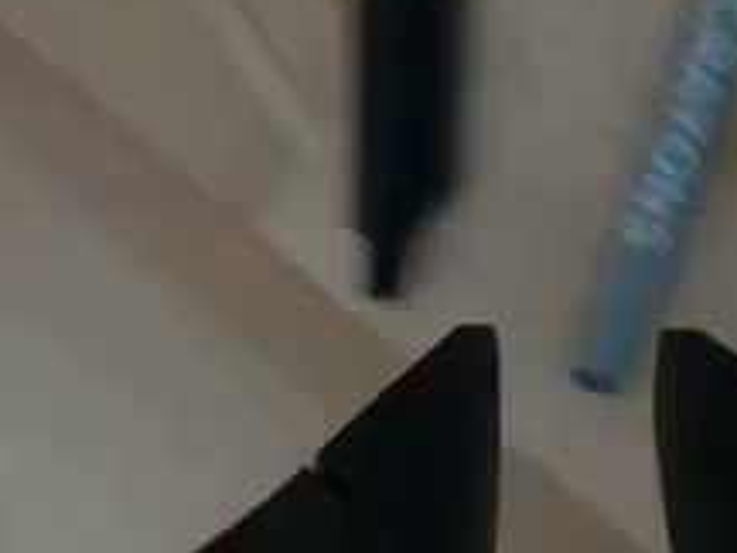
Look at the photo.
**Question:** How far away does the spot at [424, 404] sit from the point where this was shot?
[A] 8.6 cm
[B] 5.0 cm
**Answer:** A

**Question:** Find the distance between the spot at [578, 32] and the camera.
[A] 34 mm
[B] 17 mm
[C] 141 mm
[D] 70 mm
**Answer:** C

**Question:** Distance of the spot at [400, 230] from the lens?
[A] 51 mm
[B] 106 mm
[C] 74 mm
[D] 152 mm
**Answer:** D

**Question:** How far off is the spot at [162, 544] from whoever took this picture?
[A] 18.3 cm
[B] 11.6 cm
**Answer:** A

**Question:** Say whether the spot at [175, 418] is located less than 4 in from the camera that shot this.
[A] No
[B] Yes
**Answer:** A

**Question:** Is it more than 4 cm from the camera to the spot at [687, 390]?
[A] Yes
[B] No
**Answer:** A

